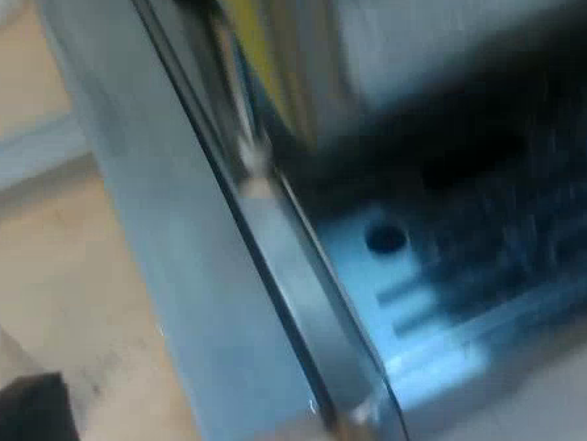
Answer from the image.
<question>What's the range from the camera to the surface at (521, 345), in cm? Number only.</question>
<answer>33.7</answer>
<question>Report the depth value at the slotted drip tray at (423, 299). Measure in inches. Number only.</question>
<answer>13.7</answer>
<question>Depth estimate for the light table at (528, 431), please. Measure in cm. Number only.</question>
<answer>37.1</answer>
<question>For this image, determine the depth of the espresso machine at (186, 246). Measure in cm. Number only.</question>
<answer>37.6</answer>
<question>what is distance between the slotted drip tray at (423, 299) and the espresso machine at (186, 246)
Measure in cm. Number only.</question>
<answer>11.3</answer>
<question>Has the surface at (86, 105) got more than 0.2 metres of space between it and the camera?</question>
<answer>Yes.</answer>
